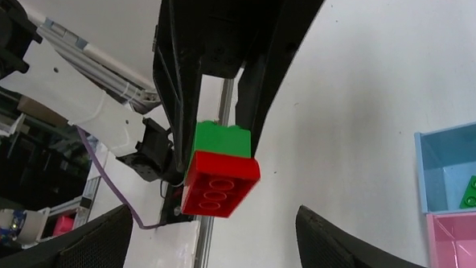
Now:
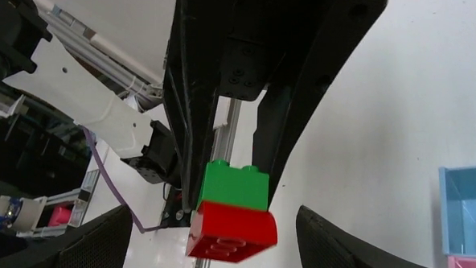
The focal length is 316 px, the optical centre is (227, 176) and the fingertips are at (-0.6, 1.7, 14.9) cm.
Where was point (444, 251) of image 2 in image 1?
[423, 210]
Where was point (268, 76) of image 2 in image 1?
[244, 53]
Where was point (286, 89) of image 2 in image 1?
[260, 57]
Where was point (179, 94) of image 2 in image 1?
[169, 69]
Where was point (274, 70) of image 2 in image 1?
[250, 47]
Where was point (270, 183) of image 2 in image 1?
[252, 138]
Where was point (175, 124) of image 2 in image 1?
[166, 98]
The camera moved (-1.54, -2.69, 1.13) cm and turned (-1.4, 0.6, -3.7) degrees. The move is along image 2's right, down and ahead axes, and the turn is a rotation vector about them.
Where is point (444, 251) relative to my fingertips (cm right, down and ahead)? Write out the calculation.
Same point in image 1: (423, 210)
Lens distortion: small
Without the rotation = (423, 210) rotated by (1.4, -0.6, 3.7) degrees = (416, 214)
Disparity in y = 214 - 251 = -37 px
Pixels from centre = 214 - 176 = 38 px
Depth = (focal length * move down - pixels from centre * move ahead) / disparity = (316 * (-2.69) - 38 * 1.13) / (-37) = (-850.04 - 42.94) / (-37) = -892.98 / (-37) = 24.1 cm
Right of the camera: about 16.8 cm
Down from the camera: about 5.8 cm
From the fingertips = (right, down, depth) - fingertips = (16.8, 5.8, 24.1) - (-0.6, 1.7, 14.9) = (17.4, 4.1, 9.2) cm
Between the fingers? no
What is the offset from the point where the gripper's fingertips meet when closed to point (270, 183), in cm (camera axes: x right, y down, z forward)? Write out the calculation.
Same point in image 1: (252, 138)
Lens distortion: small
Without the rotation = (252, 138) rotated by (1.4, -0.6, 3.7) degrees = (251, 132)
Disparity in y = 132 - 183 = -51 px
Pixels from centre = 132 - 176 = -44 px
Depth = (focal length * move down - pixels from centre * move ahead) / disparity = (316 * (-2.69) - (-44) * 1.13) / (-51) = (-850.04 - (-49.72)) / (-51) = -800.32 / (-51) = 15.7 cm
Right of the camera = (x - centre x) * depth / focal length = (270 - 227) * 15.7 / 316 = 2.1 cm
Down from the camera = (y - centre y) * depth / focal length = (183 - 176) * 15.7 / 316 = 0.3 cm
From the fingertips = (right, down, depth) - fingertips = (2.1, 0.3, 15.7) - (-0.6, 1.7, 14.9) = (2.7, -1.4, 0.8) cm
Between the fingers? maybe
